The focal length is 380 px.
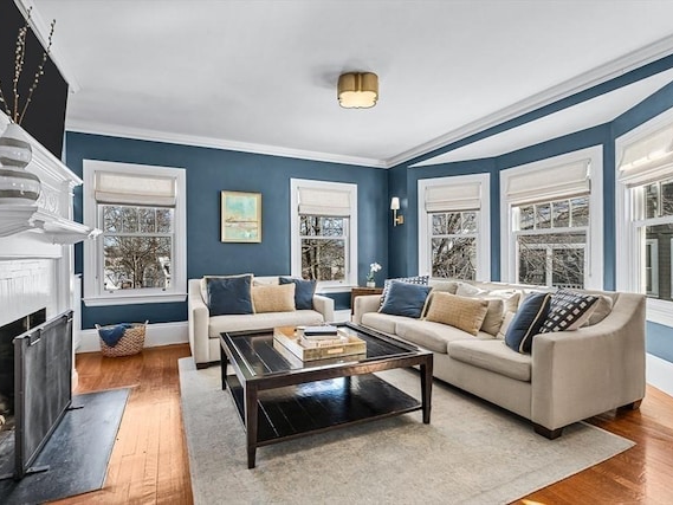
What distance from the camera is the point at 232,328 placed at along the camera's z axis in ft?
11.9

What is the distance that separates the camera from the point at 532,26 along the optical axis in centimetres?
242

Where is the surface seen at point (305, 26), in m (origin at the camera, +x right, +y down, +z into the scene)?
(-0.20, -1.43, 2.38)

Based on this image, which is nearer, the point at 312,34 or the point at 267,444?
the point at 267,444

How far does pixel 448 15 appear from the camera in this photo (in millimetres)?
2300

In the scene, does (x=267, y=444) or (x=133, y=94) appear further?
(x=133, y=94)

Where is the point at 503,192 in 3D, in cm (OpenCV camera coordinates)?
(214, -77, 489)

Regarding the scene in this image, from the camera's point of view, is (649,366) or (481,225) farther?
(481,225)

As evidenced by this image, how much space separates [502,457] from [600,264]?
8.93ft

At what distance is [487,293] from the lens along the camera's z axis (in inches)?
138

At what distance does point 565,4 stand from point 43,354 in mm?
3587

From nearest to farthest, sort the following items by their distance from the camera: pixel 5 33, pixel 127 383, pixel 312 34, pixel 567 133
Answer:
pixel 5 33 → pixel 312 34 → pixel 127 383 → pixel 567 133

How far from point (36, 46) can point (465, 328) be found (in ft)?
11.6

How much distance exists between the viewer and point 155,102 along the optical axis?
354cm

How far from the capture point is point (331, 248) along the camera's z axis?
5652 mm

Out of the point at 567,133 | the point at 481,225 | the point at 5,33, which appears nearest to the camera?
the point at 5,33

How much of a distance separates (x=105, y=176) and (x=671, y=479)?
17.2 ft

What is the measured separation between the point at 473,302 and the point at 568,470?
4.95 feet

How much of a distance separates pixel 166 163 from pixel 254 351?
301cm

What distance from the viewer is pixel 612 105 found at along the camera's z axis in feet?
10.9

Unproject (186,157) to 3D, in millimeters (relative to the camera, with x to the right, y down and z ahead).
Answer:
(-1853, -1166, 4620)

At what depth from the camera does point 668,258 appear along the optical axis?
3.15 metres

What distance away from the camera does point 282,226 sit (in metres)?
5.19
